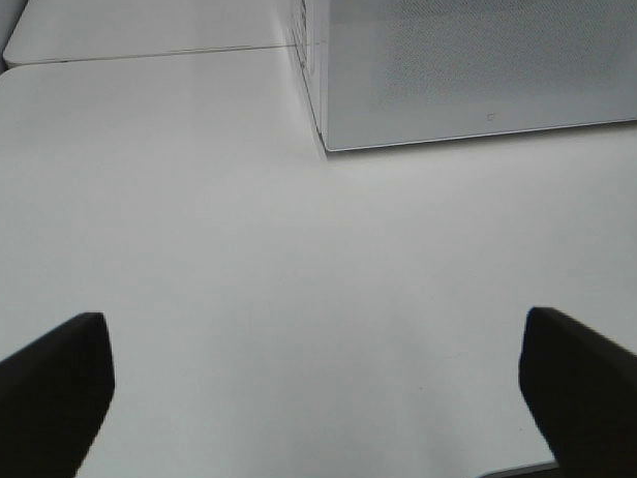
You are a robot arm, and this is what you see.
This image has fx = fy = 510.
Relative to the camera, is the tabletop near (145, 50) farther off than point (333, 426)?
yes

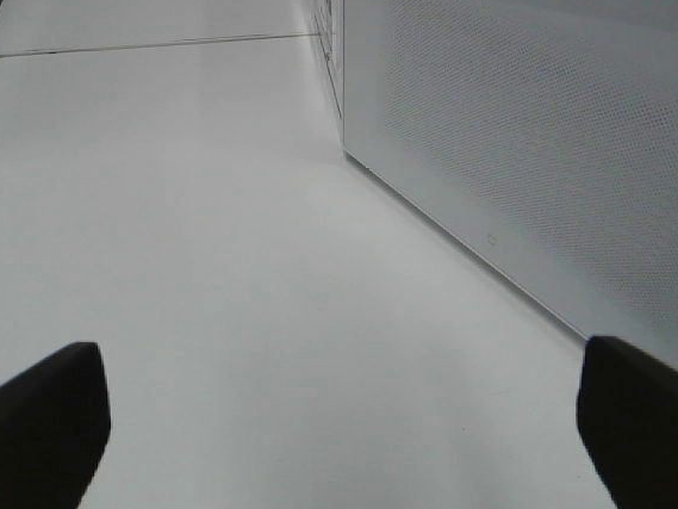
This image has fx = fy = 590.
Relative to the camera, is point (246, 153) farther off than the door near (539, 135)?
yes

